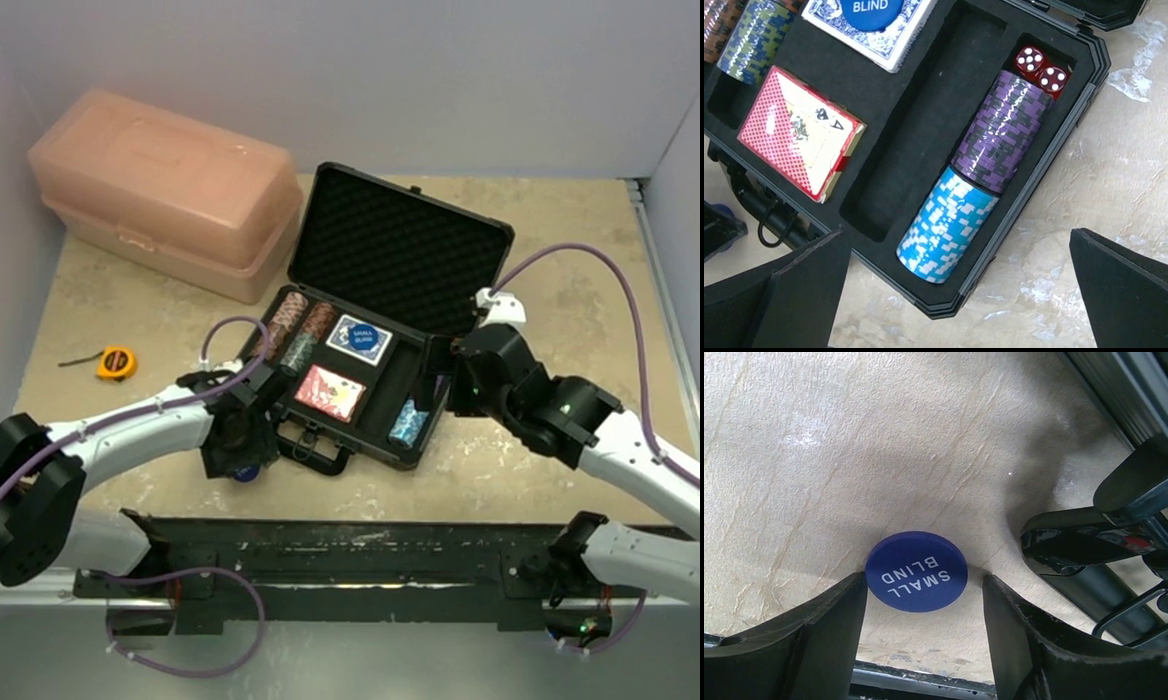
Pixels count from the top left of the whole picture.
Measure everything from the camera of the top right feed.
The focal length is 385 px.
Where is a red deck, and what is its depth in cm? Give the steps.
Pixel: (802, 131)
Edge pixels: (774, 169), (823, 97)
Size in pixels = √((823 − 774)² + (169 − 97)²) = 87 px
Actual size ≈ 6.7 cm
Distance from the camera = focal length × actual size / size in pixels = 385 × 6.7 / 87 = 29.6 cm
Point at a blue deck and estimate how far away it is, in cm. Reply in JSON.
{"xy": [907, 4], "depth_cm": 26.1}
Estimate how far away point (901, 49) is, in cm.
26.1
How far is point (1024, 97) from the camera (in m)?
0.228
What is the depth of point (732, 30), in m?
0.311
